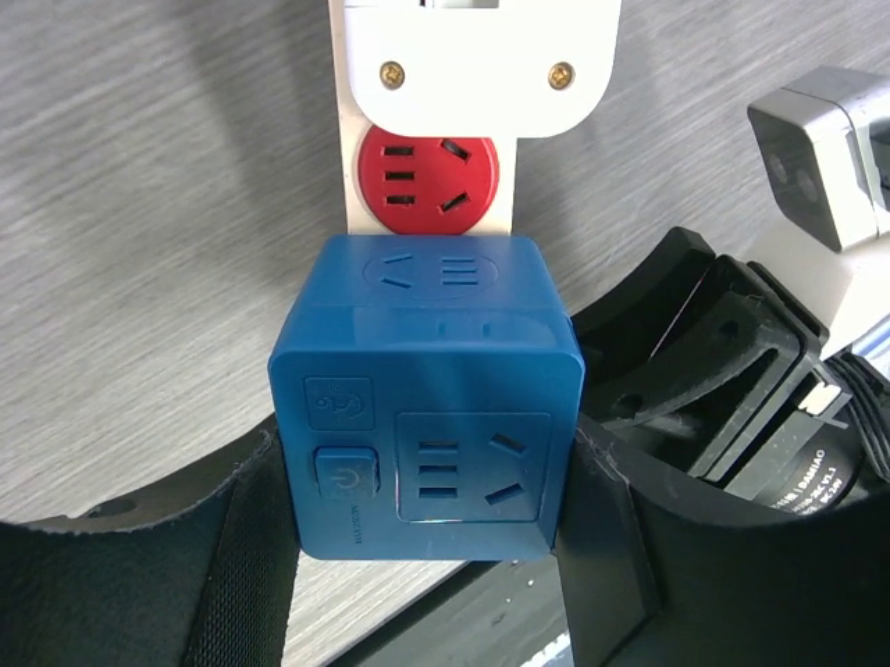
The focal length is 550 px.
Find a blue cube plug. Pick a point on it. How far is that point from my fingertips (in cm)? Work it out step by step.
Where the fingertips would meet: pixel (434, 403), depth: about 14.9 cm
Blue cube plug: pixel (427, 367), depth: about 10.0 cm
Forward = object depth - fingertip depth = 10.0 - 14.9 = -4.9 cm
Right of the fingertips: about 0.0 cm
Down from the fingertips: about -1.3 cm
Total distance = sqrt(forward^2 + right^2 + down^2) = sqrt((-4.9)^2 + 0.0^2 + (-1.3)^2) = 5.1 cm
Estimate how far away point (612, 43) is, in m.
0.113
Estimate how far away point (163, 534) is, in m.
0.061
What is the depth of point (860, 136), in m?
0.133
